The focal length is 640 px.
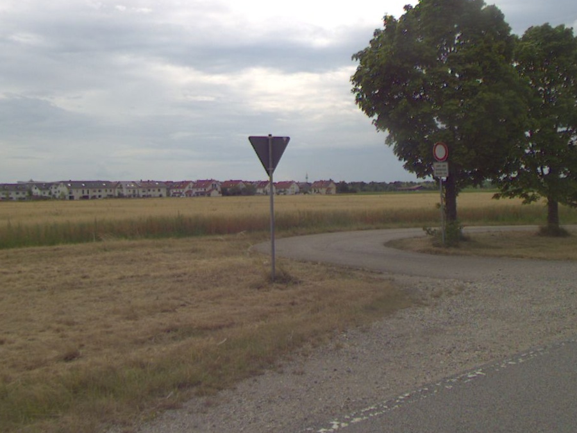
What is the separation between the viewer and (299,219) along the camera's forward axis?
105 feet

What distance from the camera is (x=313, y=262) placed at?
16082 mm

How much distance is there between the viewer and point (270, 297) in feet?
32.8

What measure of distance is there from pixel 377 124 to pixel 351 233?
7898 mm

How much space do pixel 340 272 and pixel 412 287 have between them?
242cm

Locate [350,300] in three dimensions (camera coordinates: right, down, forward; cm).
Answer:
(94, 124, 990)

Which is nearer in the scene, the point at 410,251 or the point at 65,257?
the point at 65,257

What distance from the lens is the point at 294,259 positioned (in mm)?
15948

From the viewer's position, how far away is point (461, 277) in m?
12.7

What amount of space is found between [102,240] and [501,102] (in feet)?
44.7

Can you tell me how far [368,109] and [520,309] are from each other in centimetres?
1459

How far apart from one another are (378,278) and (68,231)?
13.4 metres

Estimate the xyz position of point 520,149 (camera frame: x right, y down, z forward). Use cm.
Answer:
(822, -231, 2302)

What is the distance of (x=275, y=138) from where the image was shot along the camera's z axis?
1202 centimetres

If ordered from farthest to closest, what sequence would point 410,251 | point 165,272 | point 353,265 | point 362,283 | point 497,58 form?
1. point 497,58
2. point 410,251
3. point 353,265
4. point 165,272
5. point 362,283

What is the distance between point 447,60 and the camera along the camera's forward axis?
67.7 ft

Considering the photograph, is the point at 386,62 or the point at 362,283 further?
the point at 386,62

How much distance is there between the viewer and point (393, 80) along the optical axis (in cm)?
2122

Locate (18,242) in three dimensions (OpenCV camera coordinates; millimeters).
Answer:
(-8785, 805, 20251)

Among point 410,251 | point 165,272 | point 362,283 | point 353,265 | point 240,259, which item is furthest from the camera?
point 410,251

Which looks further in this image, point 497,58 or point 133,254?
point 497,58

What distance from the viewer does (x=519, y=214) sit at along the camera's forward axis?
3608 cm

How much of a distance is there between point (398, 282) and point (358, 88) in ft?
33.8
